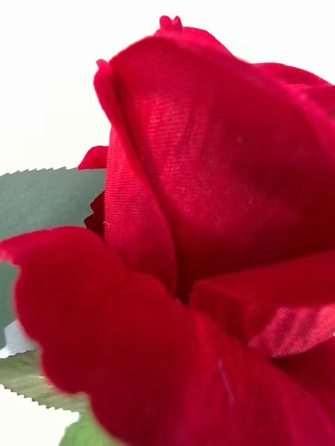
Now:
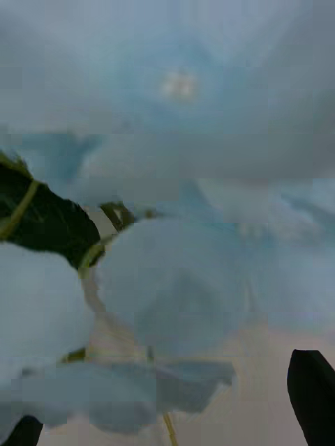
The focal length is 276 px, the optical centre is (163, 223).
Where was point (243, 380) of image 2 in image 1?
out of view
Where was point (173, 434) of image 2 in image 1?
out of view
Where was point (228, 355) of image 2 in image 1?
out of view
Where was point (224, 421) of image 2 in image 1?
out of view
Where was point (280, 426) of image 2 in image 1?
out of view
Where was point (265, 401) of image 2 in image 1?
out of view
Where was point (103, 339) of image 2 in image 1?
out of view
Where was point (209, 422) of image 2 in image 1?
out of view
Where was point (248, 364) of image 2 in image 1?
out of view
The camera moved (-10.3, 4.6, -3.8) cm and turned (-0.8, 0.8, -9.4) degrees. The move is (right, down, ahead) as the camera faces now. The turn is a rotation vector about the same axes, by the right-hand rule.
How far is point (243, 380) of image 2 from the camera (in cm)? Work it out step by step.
Match in image 1: out of view, so can't triangulate
Estimated depth ≈ 15.8 cm
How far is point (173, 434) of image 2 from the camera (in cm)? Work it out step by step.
Match in image 1: out of view, so can't triangulate
Estimated depth ≈ 16.6 cm
